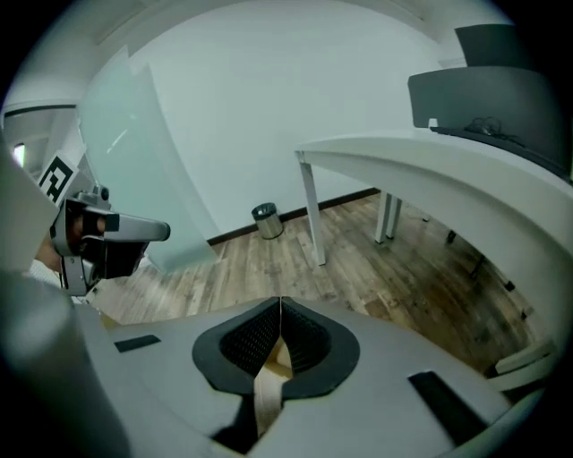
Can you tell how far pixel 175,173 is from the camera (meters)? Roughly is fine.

1.06 meters

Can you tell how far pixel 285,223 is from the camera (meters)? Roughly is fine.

1.50 meters

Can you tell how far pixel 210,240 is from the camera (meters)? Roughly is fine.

1.49 meters

